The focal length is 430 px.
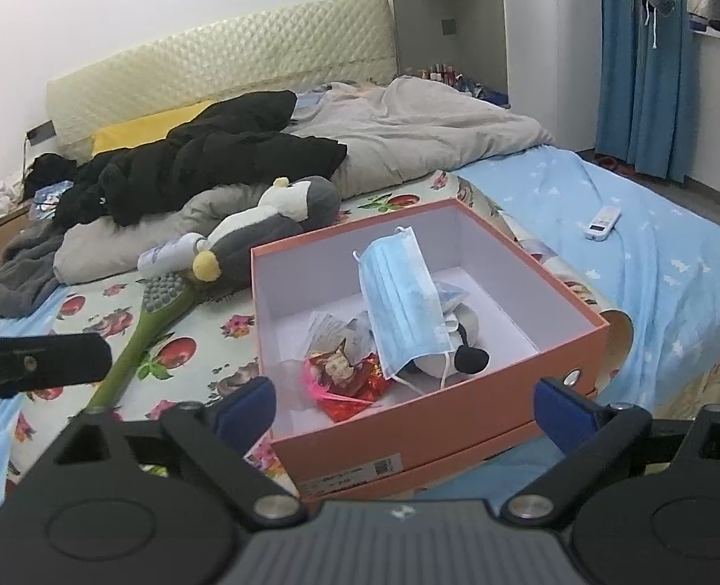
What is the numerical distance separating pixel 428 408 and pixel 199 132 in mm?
986

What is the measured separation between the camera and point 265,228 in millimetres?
696

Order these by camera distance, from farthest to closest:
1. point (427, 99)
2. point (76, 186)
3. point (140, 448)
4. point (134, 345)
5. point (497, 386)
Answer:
point (427, 99), point (76, 186), point (134, 345), point (497, 386), point (140, 448)

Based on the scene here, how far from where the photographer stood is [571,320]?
0.397m

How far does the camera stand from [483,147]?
3.364 feet

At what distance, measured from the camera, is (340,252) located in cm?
61.3

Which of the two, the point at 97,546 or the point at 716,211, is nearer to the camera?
the point at 97,546

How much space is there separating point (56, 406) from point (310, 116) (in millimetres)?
1089

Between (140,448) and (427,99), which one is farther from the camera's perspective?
(427,99)

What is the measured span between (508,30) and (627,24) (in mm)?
781

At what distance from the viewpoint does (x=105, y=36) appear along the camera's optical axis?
5.274 ft

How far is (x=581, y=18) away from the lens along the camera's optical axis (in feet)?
5.898

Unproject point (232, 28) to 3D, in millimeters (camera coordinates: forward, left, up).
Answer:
(1754, 651, 1264)

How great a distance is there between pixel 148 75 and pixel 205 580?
223.9 cm

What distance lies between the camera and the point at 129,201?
0.879 m

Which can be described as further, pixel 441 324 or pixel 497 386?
pixel 441 324

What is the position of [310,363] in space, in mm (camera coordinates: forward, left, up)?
(505, 59, -83)

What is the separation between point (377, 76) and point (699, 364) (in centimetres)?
207.2

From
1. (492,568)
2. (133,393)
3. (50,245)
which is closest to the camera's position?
(492,568)

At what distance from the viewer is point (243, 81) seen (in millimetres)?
1894

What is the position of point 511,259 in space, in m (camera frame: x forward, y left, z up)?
(0.494, -0.180, 0.039)

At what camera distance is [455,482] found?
37.7 centimetres

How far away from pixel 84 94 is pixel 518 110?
222.6 centimetres
